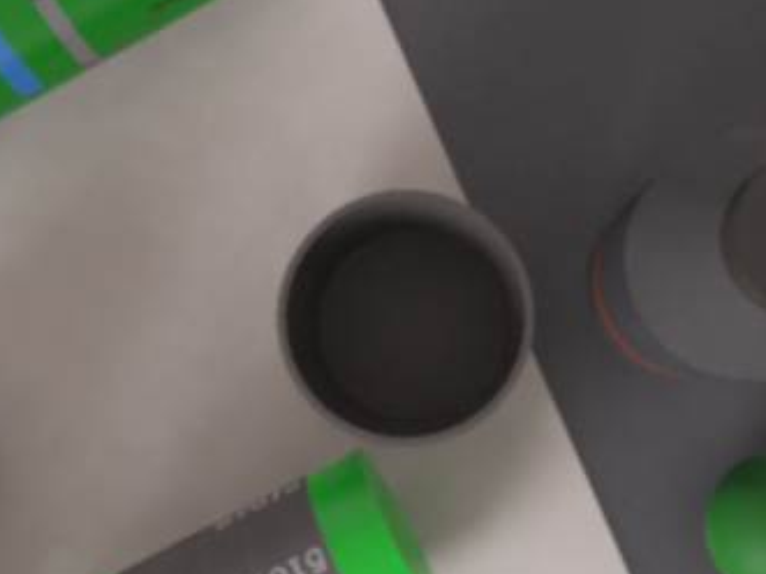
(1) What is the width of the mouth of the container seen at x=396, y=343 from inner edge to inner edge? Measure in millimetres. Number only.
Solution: 58
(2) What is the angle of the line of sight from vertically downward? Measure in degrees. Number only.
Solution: 5
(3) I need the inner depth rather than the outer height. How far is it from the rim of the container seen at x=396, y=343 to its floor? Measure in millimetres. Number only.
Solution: 55
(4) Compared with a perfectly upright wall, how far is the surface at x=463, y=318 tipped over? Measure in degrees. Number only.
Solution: 90
